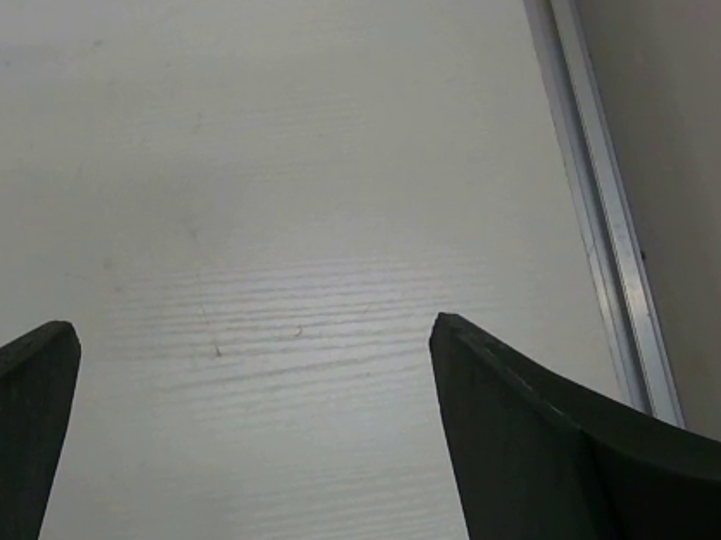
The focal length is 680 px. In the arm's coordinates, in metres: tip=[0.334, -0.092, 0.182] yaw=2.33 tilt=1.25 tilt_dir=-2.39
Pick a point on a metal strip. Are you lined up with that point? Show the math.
Metal strip: pixel (640, 359)
Going straight down, the gripper lands at: (268, 421)
Offset right in the image ≈ 0.178 m
Offset up in the image ≈ 0.027 m
Image right, in the arm's axes = (cos(yaw), sin(yaw)) = (cos(2.33), sin(2.33)) = (-0.688, 0.725)
Image up, in the arm's axes = (-sin(yaw), cos(yaw)) = (-0.725, -0.688)
Move = offset right × image right + offset up × image up = 0.178 × (-0.688, 0.725) + 0.027 × (-0.725, -0.688) = (-0.142, 0.110) m
Target = tip + move = (0.334, -0.092) + (-0.142, 0.110) = (0.192, 0.018) m
Distance to move = √((-0.142)² + 0.110²) = 0.180 m
Lined up (within 0.02 m)? 0.180 ≥ 0.02, so no
